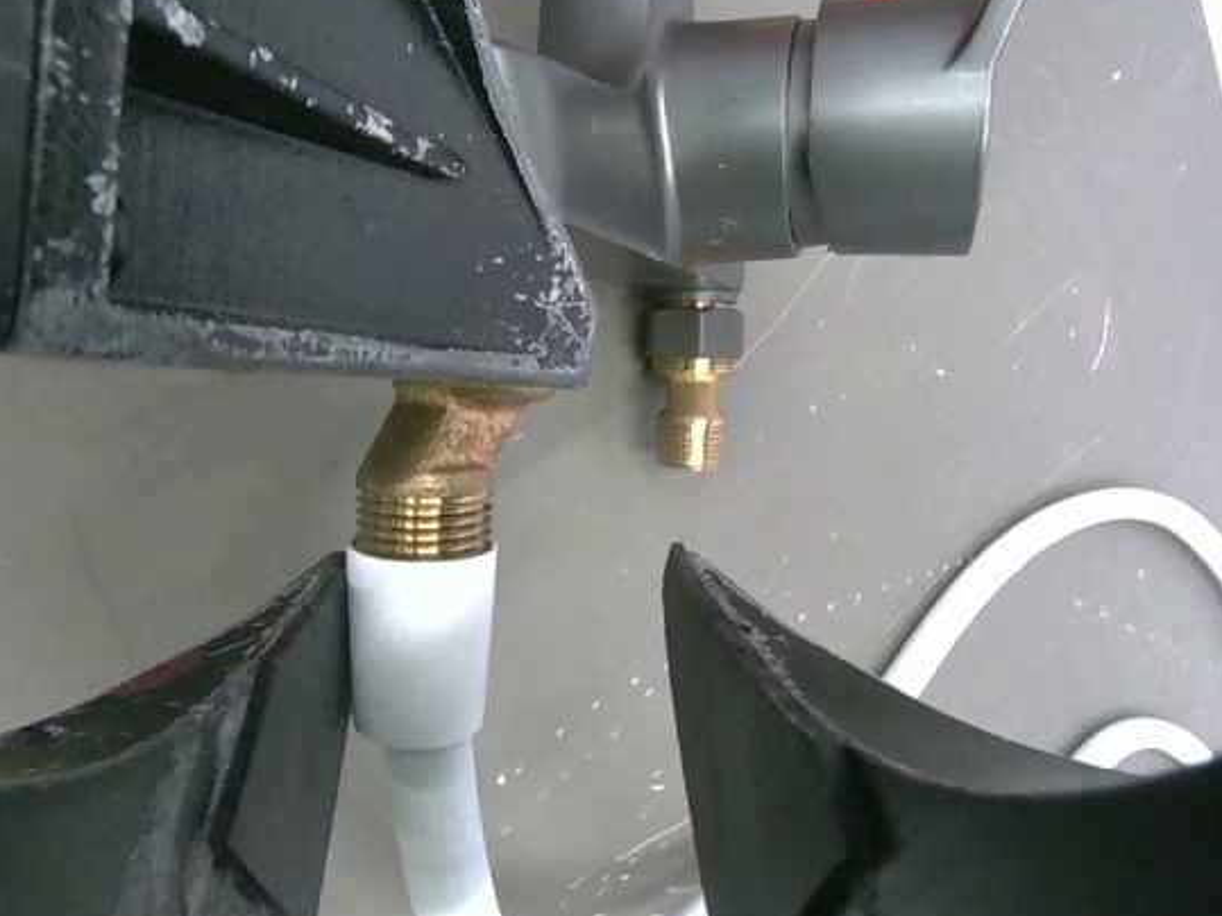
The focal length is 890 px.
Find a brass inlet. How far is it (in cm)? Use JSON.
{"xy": [425, 481], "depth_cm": 12.0}
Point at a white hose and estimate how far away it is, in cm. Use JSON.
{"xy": [438, 810], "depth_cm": 13.2}
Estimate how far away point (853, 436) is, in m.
0.327
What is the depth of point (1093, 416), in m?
0.418
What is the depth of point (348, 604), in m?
0.129
